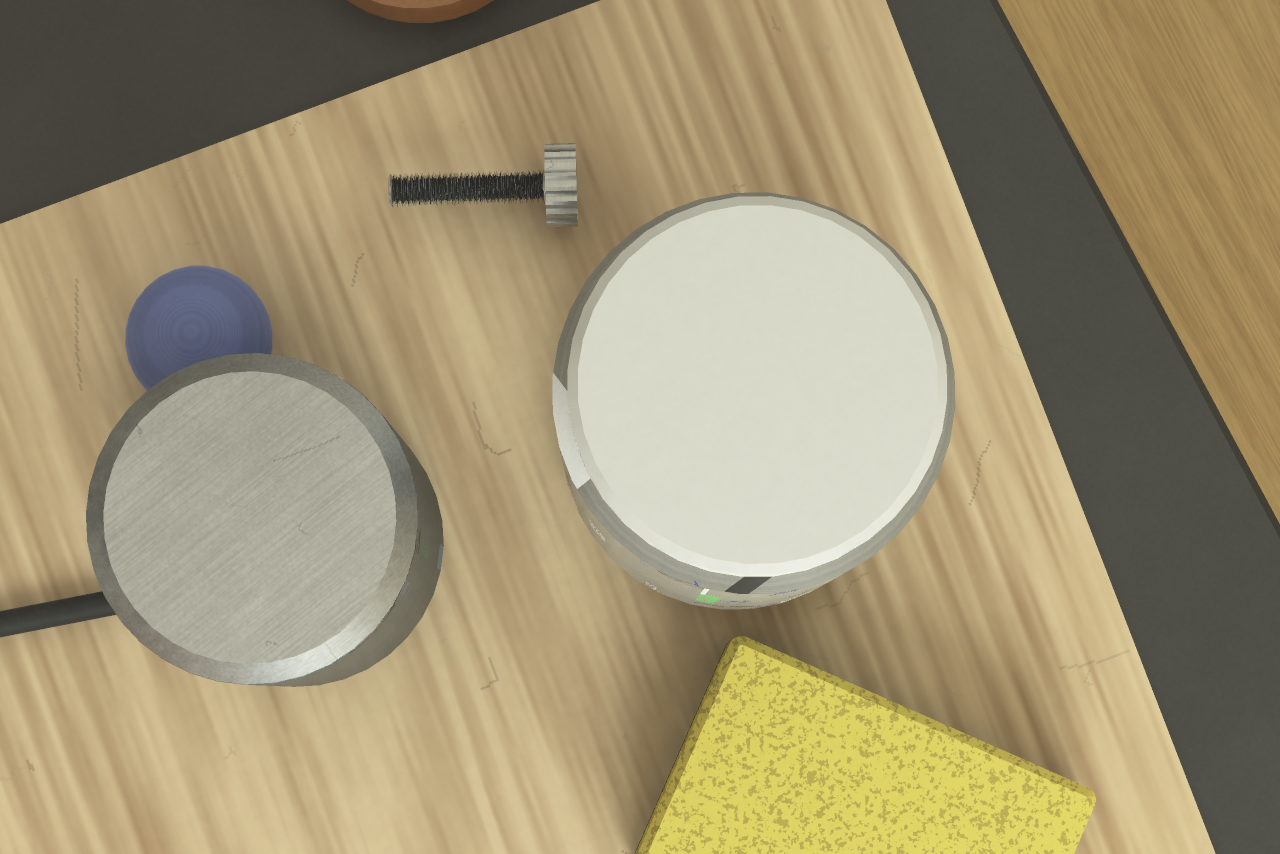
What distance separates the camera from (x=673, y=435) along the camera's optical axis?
72.0 cm

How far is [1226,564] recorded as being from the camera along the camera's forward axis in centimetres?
87.4

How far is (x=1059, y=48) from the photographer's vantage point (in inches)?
70.34

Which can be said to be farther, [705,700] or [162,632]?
[705,700]

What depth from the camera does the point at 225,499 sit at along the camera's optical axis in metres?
0.750

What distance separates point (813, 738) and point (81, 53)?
0.765 ft

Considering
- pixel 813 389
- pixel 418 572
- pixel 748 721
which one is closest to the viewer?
pixel 813 389

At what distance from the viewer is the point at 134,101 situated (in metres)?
0.880

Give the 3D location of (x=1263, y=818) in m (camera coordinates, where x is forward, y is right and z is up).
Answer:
(0.869, 0.143, -0.090)

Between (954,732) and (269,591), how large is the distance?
17.2 cm

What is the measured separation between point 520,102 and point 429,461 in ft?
0.282

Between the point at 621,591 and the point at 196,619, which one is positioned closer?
the point at 196,619

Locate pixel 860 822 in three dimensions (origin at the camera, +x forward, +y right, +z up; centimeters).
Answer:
(83.5, 4.9, -8.7)

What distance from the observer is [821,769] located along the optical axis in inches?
32.90

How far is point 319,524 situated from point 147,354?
11.2 centimetres

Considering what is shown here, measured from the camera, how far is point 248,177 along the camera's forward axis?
0.877 meters

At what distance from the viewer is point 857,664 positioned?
2.854 ft

